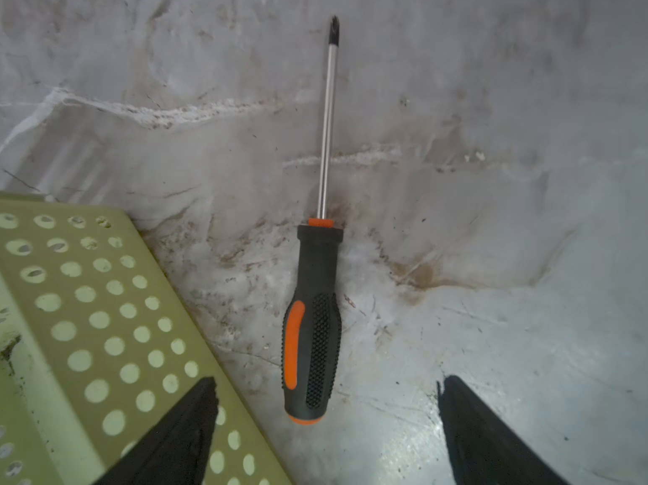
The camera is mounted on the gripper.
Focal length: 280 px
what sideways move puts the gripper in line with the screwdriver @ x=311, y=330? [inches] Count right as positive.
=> -0.3
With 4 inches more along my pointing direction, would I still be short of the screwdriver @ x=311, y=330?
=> no
